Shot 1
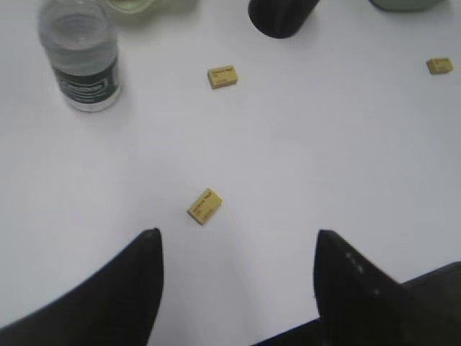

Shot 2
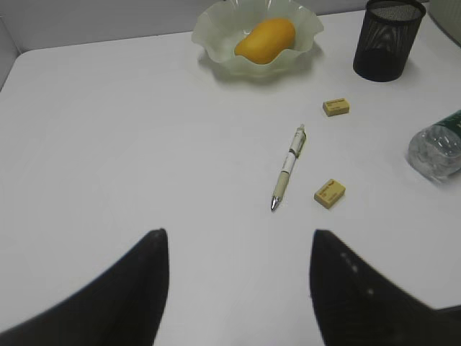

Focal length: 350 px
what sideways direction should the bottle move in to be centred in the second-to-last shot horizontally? Right.
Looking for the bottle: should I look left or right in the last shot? Right.
